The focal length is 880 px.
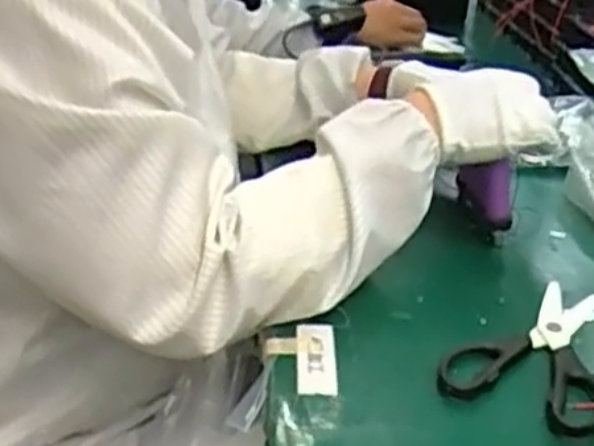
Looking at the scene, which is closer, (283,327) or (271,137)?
(283,327)

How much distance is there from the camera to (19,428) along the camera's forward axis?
0.71 meters

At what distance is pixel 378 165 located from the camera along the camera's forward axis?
2.252 ft

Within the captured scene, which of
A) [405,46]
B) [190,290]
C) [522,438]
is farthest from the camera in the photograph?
[405,46]

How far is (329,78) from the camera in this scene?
0.97m

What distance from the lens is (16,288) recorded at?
669mm

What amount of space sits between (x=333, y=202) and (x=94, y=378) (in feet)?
0.78

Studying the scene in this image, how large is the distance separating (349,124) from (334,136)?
1.5cm

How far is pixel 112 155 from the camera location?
567 millimetres

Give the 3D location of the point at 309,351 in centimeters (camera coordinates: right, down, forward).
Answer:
(0.9, 9.1, 62.2)

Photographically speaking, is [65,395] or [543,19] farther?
[543,19]

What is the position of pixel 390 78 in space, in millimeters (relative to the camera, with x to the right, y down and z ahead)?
(100, -155, 954)

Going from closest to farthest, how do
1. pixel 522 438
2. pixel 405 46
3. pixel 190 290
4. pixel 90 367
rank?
pixel 522 438
pixel 190 290
pixel 90 367
pixel 405 46

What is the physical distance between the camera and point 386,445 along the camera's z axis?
525 mm

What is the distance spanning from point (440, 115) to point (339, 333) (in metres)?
0.22

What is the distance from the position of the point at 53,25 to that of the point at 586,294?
46.7 centimetres

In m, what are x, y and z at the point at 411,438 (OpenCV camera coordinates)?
(0.070, 0.133, 0.535)

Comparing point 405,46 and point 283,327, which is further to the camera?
point 405,46

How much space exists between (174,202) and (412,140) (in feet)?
0.68

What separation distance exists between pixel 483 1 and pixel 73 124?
1279mm

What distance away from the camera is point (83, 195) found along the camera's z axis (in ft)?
1.86

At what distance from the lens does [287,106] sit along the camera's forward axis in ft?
3.14

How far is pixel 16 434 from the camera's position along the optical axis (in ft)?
2.33
